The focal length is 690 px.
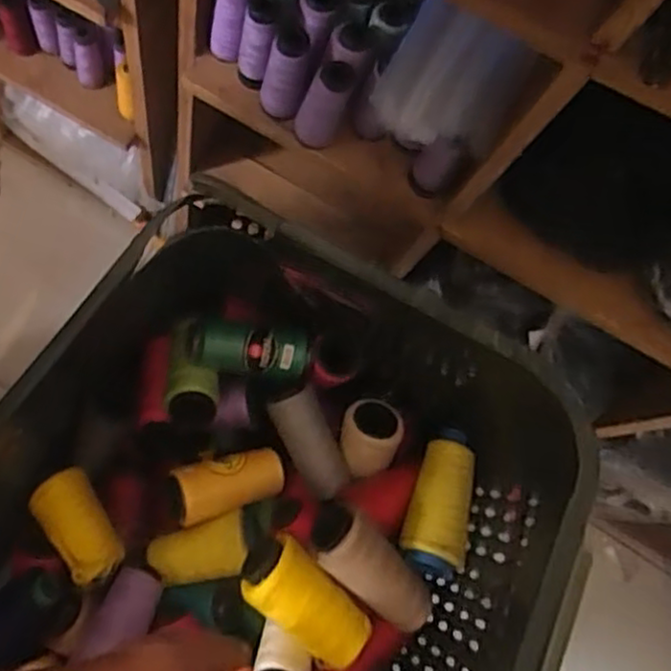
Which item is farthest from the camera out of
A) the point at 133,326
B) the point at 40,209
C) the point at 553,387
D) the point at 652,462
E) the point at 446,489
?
the point at 40,209

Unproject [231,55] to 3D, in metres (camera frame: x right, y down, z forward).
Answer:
(-0.116, -0.313, 0.716)

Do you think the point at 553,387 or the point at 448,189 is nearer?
the point at 553,387

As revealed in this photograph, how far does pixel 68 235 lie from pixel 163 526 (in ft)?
2.637

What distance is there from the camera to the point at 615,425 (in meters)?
0.946

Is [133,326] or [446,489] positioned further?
[133,326]

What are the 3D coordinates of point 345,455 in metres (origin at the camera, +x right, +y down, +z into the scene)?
(0.002, 0.104, 0.679)

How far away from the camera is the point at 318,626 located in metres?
0.590

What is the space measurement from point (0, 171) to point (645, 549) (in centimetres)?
136.4

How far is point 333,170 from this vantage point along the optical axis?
0.738 m

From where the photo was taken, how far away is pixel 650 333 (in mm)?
738

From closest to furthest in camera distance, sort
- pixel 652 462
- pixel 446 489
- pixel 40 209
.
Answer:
pixel 446 489, pixel 652 462, pixel 40 209

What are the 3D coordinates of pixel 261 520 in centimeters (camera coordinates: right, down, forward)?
(-7.5, 16.2, 67.0)

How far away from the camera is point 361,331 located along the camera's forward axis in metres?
0.623

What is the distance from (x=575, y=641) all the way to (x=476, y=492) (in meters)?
0.776

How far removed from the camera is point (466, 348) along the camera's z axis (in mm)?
564

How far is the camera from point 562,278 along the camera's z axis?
28.96 inches

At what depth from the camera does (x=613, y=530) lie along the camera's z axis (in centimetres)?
135.1

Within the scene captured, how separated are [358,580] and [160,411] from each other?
21.9cm

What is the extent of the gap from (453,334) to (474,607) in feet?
0.723

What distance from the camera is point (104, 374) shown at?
68.8cm

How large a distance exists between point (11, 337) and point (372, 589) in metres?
0.917

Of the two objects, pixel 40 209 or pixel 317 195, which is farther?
pixel 40 209
